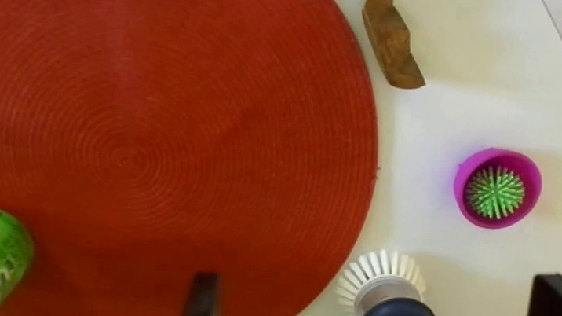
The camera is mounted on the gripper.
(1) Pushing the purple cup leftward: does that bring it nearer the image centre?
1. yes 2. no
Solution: 1
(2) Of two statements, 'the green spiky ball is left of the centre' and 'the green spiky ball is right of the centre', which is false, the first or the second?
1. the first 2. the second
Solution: 1
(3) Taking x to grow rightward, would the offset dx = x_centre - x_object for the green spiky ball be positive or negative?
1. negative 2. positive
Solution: 1
